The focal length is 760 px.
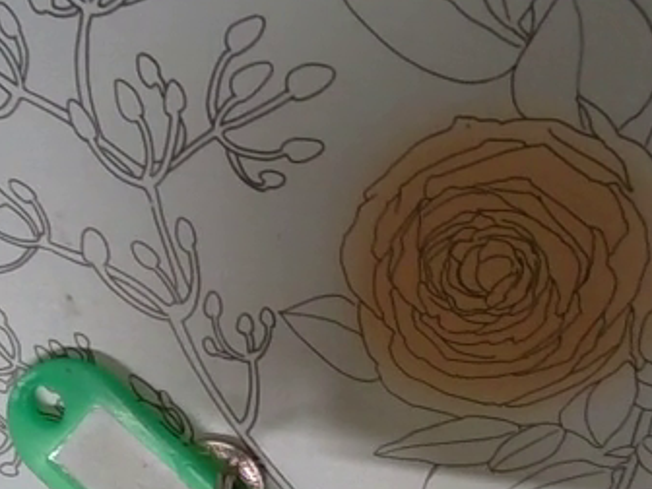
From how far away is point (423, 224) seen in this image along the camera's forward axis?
0.326ft

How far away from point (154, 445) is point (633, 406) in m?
0.07

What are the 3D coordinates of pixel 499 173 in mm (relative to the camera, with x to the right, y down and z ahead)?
(21, -8, 97)

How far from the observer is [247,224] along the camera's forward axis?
0.10 m

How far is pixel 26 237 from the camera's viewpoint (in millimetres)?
106

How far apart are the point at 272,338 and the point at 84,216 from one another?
32 mm

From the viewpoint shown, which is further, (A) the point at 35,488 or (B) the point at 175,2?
(A) the point at 35,488

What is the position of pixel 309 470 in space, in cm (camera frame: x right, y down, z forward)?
(-0.2, 3.4, 11.1)

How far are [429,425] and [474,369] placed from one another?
0.034ft

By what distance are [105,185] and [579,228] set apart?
61mm

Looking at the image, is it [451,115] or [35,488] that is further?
[35,488]

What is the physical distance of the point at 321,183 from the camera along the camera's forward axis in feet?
0.33

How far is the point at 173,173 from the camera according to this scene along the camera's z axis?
0.331 ft

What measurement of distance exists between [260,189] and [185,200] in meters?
0.01

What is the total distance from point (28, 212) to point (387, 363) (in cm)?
5.5

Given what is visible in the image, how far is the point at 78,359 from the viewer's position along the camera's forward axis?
0.11m

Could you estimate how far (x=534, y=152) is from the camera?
9.6 cm

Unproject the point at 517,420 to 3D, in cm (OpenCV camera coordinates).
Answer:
(2.6, 2.4, 10.5)

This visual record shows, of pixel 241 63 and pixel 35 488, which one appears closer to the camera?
pixel 241 63

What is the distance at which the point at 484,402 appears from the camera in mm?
105

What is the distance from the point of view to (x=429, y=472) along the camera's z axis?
109 mm
